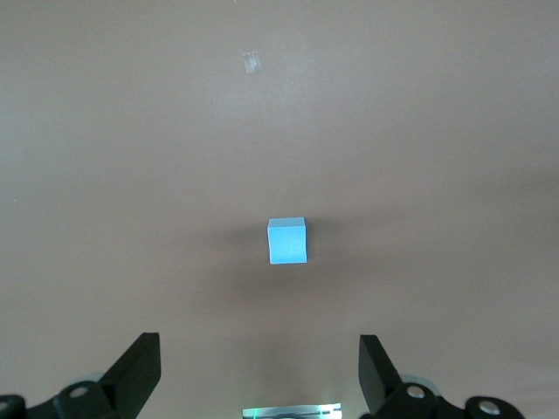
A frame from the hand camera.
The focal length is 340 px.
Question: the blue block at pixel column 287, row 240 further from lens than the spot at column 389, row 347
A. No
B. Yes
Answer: A. No

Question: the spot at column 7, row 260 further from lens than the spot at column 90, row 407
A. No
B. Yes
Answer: B. Yes

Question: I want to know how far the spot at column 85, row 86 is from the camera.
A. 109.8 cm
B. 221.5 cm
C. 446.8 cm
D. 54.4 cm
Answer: D. 54.4 cm

